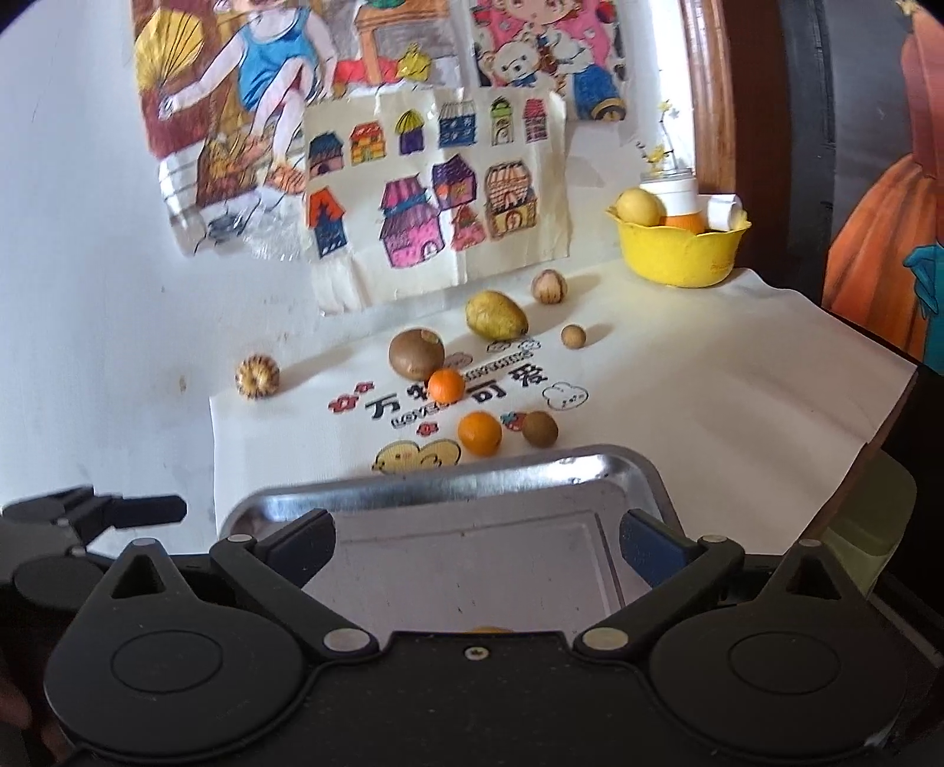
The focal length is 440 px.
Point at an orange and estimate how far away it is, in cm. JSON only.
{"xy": [479, 429], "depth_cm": 33.8}
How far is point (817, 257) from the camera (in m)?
0.611
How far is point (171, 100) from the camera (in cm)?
29.5
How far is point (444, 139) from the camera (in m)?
0.462
